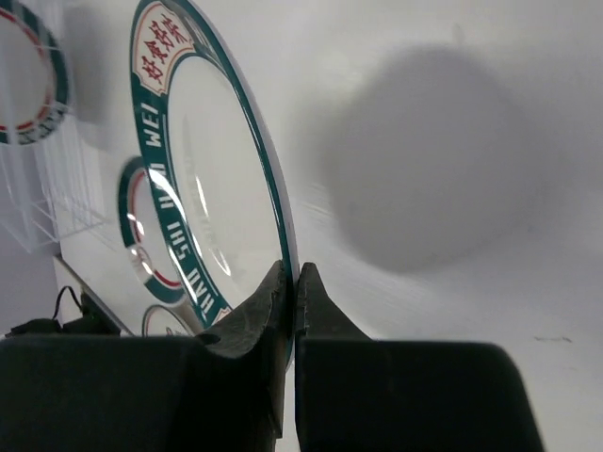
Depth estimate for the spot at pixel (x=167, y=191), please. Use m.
0.252 meters.
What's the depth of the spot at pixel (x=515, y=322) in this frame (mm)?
217 millimeters.
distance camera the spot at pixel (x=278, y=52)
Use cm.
29.5 centimeters.
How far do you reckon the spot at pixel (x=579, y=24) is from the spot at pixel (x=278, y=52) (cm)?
20.0 centimeters.
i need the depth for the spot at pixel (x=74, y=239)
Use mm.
801 millimeters.
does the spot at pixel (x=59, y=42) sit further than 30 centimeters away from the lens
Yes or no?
Yes.
